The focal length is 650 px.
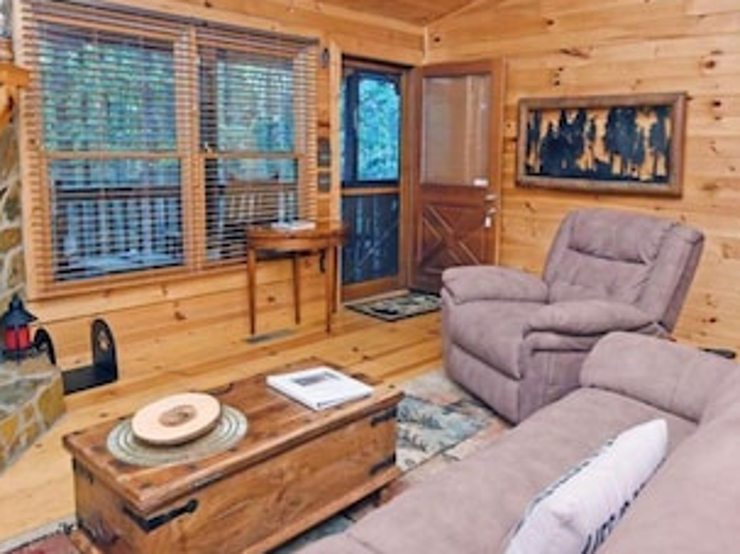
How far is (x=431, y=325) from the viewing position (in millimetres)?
4699

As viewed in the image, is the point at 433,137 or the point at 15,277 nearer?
the point at 15,277

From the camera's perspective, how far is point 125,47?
12.0ft

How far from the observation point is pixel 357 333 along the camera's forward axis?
4578 millimetres

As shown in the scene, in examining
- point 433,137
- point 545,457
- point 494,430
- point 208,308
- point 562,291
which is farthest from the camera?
point 433,137

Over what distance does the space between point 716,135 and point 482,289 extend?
1818 millimetres

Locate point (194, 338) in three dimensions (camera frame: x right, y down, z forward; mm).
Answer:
(-1104, 369, 4260)

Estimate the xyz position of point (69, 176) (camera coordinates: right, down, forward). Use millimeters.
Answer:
(-1625, -561, 3603)

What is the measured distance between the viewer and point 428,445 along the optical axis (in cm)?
281

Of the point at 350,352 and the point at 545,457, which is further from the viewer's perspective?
the point at 350,352

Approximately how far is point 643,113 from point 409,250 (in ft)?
7.60

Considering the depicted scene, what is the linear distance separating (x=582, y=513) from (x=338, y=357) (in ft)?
9.84

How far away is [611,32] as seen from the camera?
417 centimetres

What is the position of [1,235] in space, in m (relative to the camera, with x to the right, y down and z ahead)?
(-1.80, -0.22, 3.29)

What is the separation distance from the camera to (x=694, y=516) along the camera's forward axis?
2.49 feet

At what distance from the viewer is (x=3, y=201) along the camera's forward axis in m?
3.30

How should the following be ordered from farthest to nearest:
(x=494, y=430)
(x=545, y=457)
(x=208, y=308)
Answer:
1. (x=208, y=308)
2. (x=494, y=430)
3. (x=545, y=457)

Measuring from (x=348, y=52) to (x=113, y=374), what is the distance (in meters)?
2.77

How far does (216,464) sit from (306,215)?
308cm

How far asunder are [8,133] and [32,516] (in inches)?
74.4

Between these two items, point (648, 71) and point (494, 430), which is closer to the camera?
point (494, 430)

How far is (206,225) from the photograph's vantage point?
4211 mm

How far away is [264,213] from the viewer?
4.53 m
